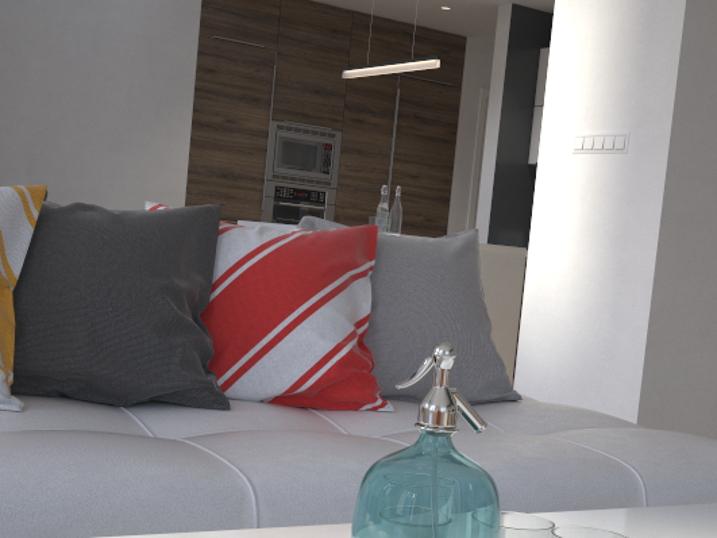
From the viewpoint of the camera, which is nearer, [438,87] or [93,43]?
[93,43]

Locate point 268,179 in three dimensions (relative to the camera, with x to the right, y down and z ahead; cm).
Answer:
(-65, -65, 886)

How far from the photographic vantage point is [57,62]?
317 inches

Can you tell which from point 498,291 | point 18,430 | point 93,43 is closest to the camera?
point 18,430

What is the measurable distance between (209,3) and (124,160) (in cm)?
125

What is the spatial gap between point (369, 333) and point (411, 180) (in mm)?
6824

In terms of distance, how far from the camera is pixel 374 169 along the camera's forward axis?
9312mm

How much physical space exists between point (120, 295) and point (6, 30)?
600 cm

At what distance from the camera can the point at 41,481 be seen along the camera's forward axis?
5.57ft

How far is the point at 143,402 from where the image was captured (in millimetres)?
2394

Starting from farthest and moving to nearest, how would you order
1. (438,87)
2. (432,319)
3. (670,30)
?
(438,87), (670,30), (432,319)

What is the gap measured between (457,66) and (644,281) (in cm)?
551

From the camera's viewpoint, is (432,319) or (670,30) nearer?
(432,319)

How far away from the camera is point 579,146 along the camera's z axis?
475cm

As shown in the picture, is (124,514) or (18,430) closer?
(124,514)

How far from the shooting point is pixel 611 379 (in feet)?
14.8

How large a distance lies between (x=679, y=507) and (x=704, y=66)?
299 cm

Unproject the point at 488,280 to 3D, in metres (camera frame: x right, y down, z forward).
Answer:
(0.67, 0.06, 6.16)

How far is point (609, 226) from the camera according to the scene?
458 centimetres

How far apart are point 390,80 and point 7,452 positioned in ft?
25.5

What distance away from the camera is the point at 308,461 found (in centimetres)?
196

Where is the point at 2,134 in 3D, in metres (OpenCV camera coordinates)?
(-2.26, -0.84, 7.90)

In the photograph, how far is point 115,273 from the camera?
7.75 feet
